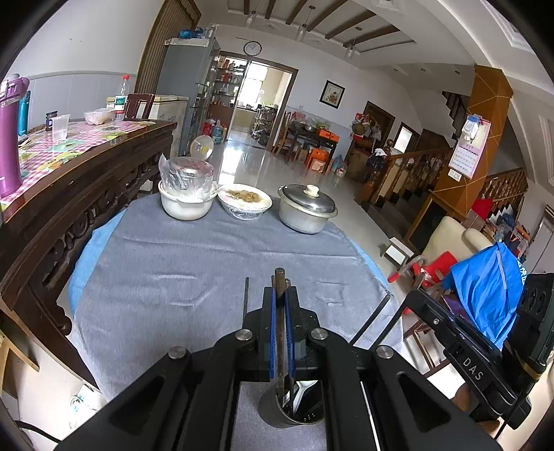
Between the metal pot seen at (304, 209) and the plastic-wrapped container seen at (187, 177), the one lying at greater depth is the metal pot.
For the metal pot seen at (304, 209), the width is 19.5 centimeters.
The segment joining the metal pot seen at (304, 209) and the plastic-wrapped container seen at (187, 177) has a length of 35.5 centimeters.
